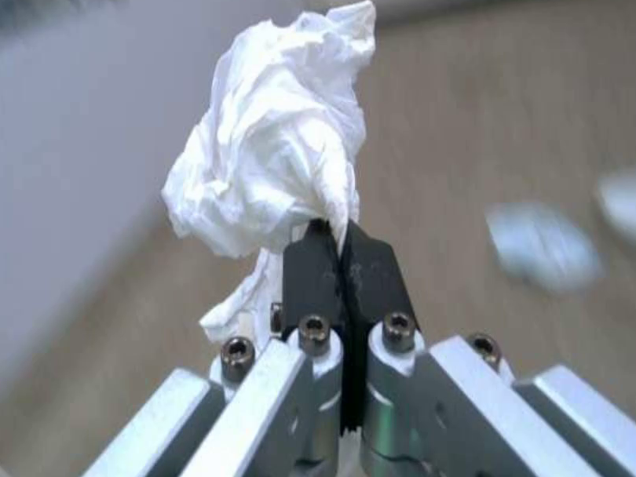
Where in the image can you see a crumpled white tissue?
[272,139]

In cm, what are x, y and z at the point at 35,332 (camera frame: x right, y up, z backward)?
(-56.9, -14.2, -73.8)

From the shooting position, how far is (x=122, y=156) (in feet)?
2.911

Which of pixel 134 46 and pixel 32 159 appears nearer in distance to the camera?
pixel 32 159

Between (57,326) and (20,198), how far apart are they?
8.27 inches

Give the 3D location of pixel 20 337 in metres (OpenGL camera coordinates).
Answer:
(-0.582, -0.146, -0.714)

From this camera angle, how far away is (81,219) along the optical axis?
0.808 m

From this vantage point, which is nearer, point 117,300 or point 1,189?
point 1,189

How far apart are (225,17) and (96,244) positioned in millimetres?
650

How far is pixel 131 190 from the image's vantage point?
0.908m

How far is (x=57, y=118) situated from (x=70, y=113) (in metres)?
0.029

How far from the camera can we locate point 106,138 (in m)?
0.852

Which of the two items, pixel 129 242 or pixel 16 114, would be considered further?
pixel 129 242

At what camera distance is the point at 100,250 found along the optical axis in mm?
847

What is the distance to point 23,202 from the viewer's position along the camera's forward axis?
71.1cm

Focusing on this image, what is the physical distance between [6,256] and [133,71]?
16.52 inches

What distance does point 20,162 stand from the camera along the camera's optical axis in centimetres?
70.5

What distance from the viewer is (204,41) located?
1095mm
